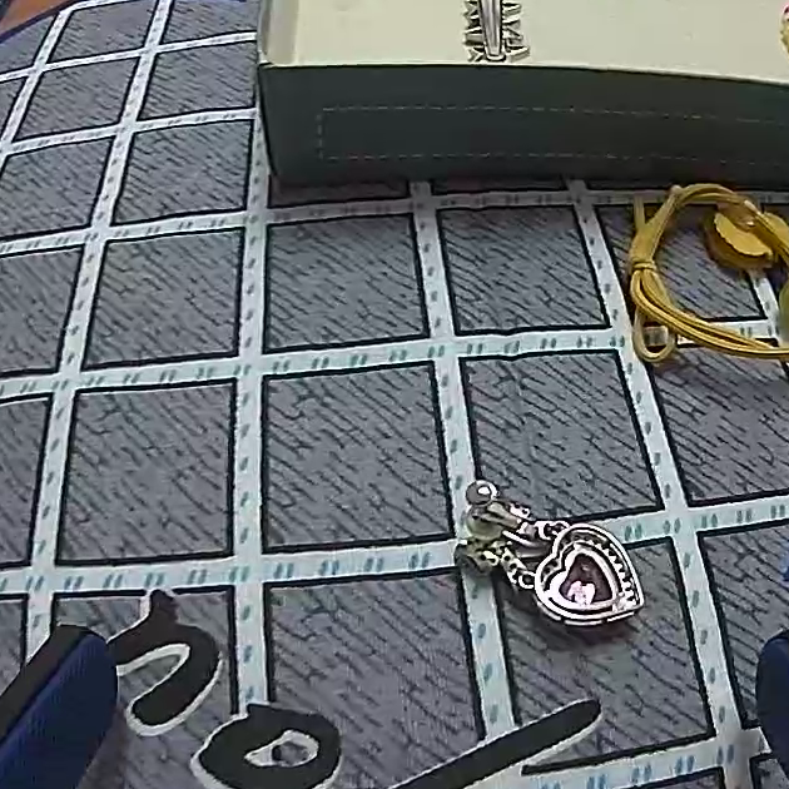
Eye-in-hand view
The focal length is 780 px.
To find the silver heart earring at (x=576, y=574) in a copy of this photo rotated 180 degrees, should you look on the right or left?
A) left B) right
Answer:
A)
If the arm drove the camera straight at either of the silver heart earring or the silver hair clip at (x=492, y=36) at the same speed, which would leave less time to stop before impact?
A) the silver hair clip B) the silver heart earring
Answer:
B)
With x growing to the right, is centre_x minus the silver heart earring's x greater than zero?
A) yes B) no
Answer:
B)
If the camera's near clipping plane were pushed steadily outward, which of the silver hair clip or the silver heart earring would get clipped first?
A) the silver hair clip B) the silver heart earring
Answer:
B)
